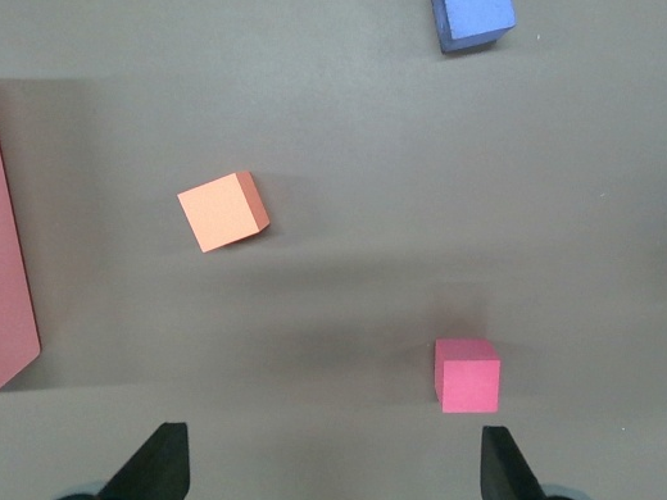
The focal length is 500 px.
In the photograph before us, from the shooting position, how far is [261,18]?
1.632 ft

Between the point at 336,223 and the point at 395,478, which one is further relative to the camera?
the point at 395,478

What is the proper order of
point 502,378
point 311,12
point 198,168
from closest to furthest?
point 311,12, point 198,168, point 502,378

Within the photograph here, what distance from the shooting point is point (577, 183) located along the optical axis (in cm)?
51.5

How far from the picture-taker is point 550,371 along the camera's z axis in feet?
1.841

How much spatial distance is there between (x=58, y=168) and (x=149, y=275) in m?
0.144

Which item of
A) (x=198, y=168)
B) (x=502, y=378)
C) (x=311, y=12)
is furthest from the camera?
(x=502, y=378)

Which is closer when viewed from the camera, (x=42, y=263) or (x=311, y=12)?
(x=311, y=12)

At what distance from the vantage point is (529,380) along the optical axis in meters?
0.565

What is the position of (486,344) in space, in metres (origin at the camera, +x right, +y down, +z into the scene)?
(0.171, 0.105, 0.544)

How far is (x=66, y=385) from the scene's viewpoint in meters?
0.592

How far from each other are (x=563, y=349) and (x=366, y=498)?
0.299 m

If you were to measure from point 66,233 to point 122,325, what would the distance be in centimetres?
11.5

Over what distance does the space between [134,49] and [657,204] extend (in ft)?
1.879

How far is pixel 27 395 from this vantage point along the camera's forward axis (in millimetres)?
597

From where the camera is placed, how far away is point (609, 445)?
1.895ft

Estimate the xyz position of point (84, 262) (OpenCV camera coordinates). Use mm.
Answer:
(-271, 13, 559)

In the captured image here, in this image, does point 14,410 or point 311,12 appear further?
point 14,410

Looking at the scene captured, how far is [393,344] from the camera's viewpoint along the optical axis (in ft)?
1.845

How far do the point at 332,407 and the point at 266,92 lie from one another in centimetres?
35.8

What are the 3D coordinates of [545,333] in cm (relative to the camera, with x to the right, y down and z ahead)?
(24.3, 9.6, 55.2)

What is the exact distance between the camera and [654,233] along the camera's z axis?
20.55 inches

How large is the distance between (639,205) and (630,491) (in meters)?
0.359
